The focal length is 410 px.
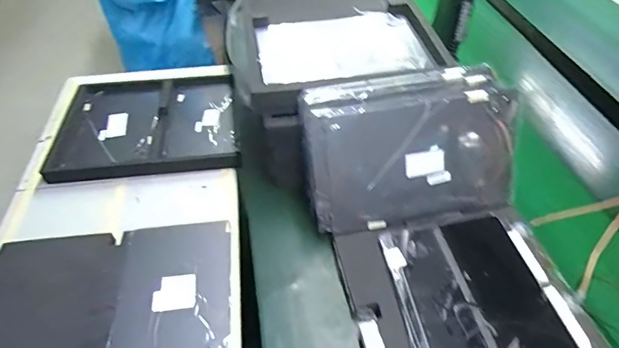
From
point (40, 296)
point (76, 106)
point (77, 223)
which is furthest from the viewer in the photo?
point (76, 106)

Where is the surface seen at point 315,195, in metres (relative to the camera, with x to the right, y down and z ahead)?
(0.009, 0.029, 0.556)

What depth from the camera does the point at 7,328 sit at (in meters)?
0.607

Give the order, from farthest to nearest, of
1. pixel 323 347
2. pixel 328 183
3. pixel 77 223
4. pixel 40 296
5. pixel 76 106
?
pixel 76 106 > pixel 77 223 > pixel 40 296 > pixel 328 183 > pixel 323 347

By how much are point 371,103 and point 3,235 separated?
2.321 feet

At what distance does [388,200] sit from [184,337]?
342mm

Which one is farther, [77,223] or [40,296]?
[77,223]

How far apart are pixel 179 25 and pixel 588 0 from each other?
1.261 m

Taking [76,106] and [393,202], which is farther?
[76,106]

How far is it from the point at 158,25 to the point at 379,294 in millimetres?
1071

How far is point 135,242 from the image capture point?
69.6cm

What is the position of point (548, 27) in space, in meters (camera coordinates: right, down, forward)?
(0.781, -0.479, 1.342)

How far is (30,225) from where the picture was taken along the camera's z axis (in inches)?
29.69

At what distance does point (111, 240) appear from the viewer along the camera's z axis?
69.3cm

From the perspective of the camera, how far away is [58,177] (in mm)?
780

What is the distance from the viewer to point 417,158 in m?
0.539

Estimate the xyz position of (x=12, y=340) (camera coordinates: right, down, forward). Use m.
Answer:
(-0.429, 0.240, 0.593)

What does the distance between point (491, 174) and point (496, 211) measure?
55 mm

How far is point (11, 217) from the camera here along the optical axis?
0.767 meters

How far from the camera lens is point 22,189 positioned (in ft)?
2.570

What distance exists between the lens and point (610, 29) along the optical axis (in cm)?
120.8

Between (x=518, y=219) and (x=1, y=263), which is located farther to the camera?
(x=1, y=263)

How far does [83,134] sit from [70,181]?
0.112m
